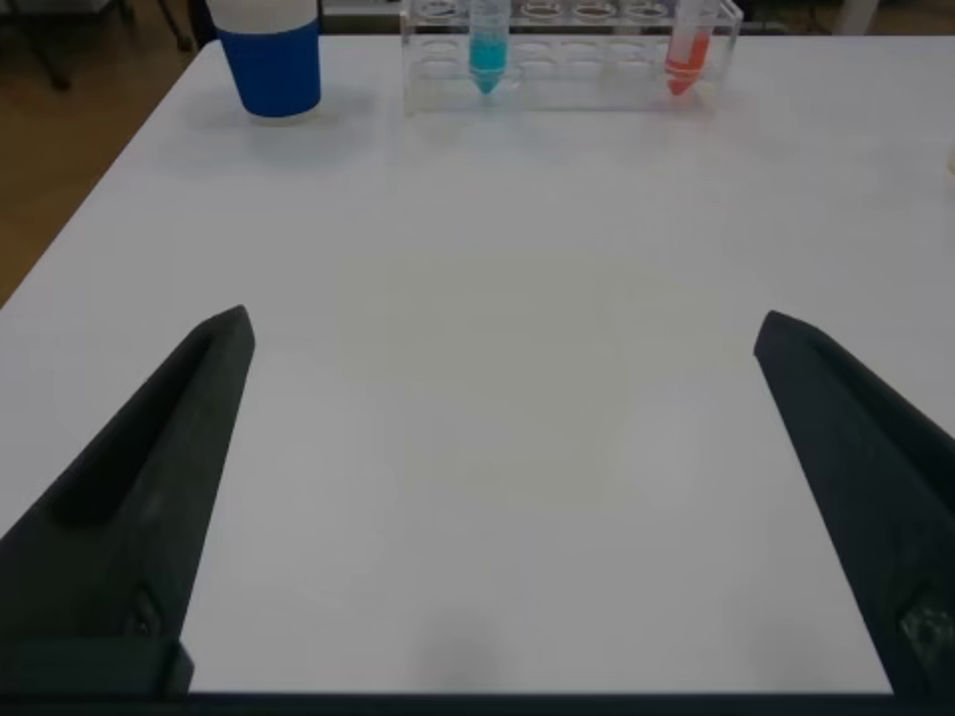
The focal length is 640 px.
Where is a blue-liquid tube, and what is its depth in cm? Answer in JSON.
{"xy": [486, 60], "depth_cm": 46.2}
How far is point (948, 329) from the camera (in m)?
0.326
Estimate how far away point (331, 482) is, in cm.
26.3
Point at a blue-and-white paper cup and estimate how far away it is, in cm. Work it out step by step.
Location: (269, 28)
Edge pixels: (227, 59), (317, 59)
Size in pixels = 317 - 227 = 90 px
Actual size ~ 6.2 cm
Distance from the camera = focal length * actual size / size in pixels = 640 * 6.2 / 90 = 44.1 cm
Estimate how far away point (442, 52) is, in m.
0.493
